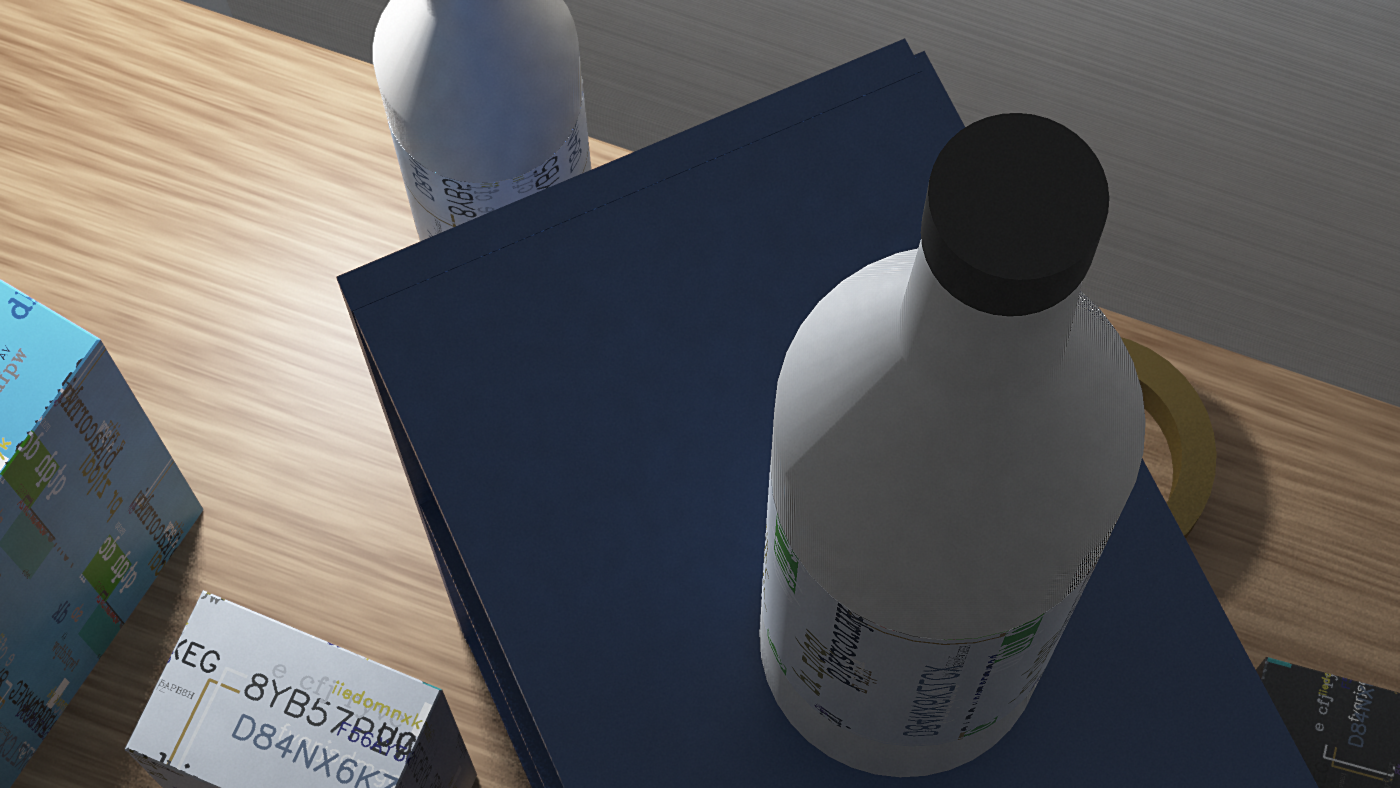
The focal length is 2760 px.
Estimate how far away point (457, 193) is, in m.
1.056
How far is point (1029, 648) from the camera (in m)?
0.620
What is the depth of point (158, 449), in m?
1.071
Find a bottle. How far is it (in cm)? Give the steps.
Pixel: (948, 461)
Endpoints: (784, 362), (1115, 523)
Size in pixels = √((1115 - 784)² + (523 - 362)²) = 368 px
Real size ≈ 7.4 cm
Depth = focal length · real size / size in pixels = 2760 · 7.4 / 368 = 55.5 cm
